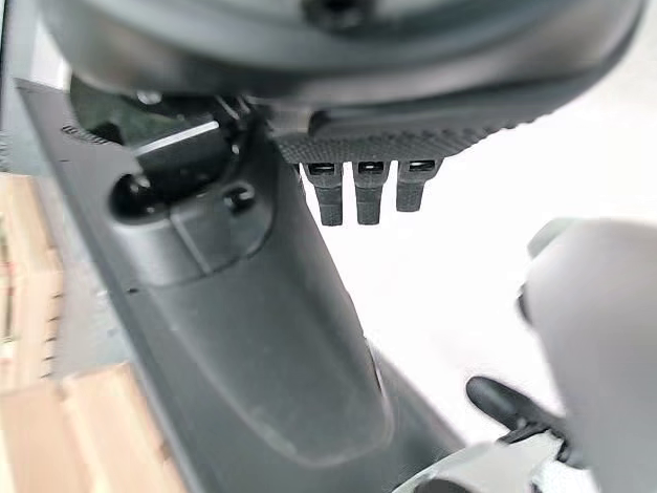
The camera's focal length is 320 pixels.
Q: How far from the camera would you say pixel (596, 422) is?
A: I'd estimate 144 millimetres.
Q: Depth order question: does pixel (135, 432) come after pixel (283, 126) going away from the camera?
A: yes
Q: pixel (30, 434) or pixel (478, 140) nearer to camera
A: Pixel (478, 140) is nearer.
